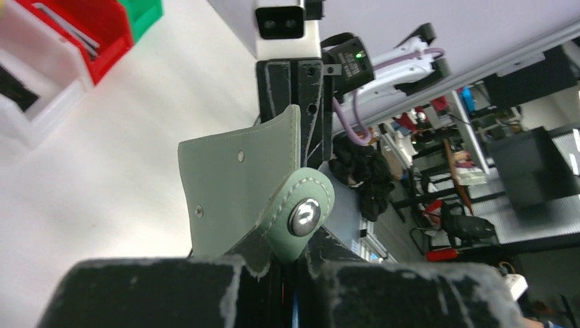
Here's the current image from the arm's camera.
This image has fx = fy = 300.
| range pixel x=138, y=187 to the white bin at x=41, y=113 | 6 inches |
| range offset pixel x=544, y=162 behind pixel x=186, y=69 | 126 inches |
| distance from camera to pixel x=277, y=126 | 5 inches |
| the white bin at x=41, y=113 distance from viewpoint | 14 inches |
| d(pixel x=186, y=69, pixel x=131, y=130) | 8 inches |
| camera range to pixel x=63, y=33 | 14 inches |
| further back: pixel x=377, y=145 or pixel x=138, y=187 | pixel x=377, y=145 |
